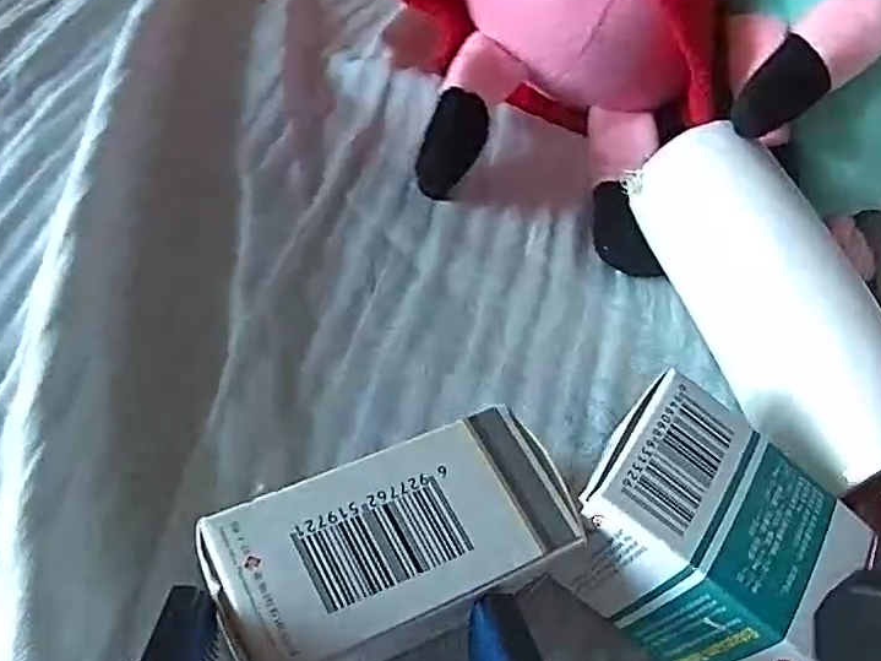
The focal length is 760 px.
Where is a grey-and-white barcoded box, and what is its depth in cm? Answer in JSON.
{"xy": [347, 565], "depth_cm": 12.8}
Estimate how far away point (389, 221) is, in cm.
19.8
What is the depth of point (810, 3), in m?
0.175
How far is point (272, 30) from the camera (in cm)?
24.2
